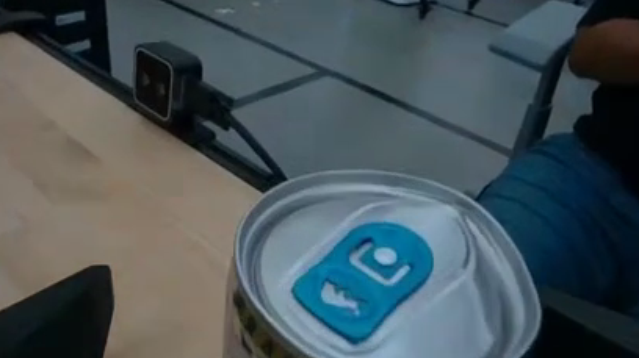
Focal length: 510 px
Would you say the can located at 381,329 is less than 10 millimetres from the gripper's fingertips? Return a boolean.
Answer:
False
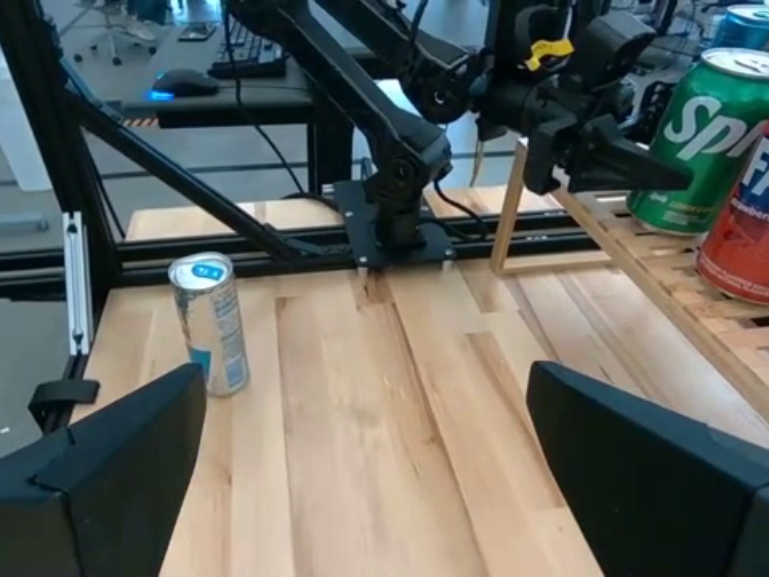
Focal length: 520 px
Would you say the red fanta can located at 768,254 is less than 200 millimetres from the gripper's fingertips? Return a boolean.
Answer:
False
